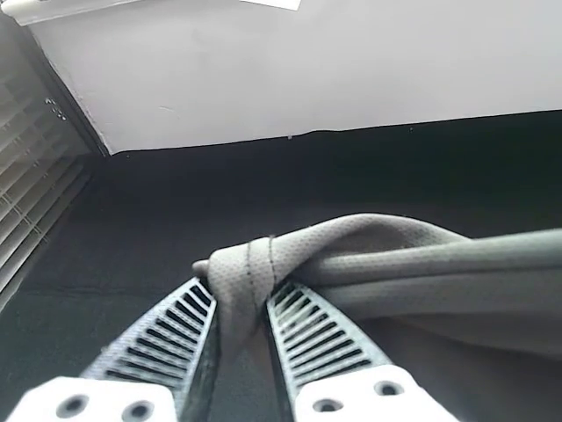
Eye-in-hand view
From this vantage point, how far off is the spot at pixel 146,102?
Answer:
Approximately 695 mm.
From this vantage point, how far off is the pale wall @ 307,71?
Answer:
Approximately 606 mm.
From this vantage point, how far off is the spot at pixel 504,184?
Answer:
Approximately 546 mm.
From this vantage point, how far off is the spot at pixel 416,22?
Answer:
Approximately 530 mm.
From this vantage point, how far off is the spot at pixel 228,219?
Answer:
Approximately 612 mm.
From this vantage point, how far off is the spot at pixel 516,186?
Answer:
Approximately 538 mm.
